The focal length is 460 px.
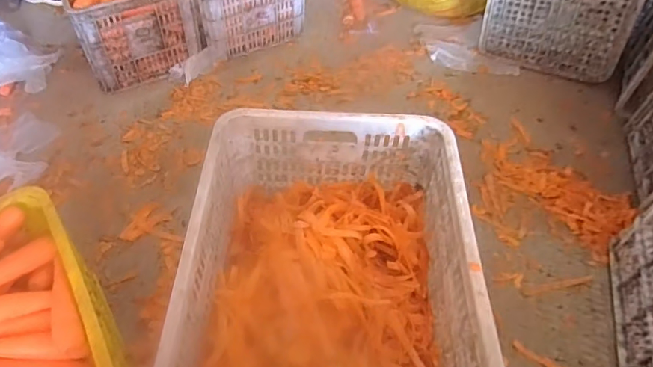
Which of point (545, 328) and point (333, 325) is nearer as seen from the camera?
point (333, 325)

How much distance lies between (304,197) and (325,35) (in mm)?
854

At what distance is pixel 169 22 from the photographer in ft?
4.35

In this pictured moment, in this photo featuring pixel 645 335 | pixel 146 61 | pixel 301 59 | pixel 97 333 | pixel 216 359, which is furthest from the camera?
pixel 301 59

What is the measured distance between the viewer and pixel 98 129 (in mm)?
1281

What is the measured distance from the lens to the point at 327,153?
93.8 centimetres

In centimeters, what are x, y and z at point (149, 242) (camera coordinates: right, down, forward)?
(-41.6, 13.9, 104.6)

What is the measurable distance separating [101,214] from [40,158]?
31.5 cm

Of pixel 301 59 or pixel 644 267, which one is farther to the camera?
pixel 301 59

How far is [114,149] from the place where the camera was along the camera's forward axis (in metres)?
1.22

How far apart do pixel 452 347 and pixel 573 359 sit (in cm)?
34.2

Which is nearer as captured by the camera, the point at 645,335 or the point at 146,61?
the point at 645,335

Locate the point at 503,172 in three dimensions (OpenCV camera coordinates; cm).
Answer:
(43.7, -3.1, 123.0)

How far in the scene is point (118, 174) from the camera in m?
1.17

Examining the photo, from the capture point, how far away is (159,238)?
105.4 centimetres

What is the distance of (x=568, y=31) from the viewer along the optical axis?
1415mm

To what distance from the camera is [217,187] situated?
815mm

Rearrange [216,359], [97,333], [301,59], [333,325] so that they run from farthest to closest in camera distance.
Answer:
[301,59]
[333,325]
[216,359]
[97,333]

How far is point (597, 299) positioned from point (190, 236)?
2.754ft

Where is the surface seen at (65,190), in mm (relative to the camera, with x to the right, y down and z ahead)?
(-670, 18, 1107)

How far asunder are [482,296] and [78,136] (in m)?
1.15

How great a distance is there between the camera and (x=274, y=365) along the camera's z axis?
744 mm

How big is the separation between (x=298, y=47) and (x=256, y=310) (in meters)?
1.05
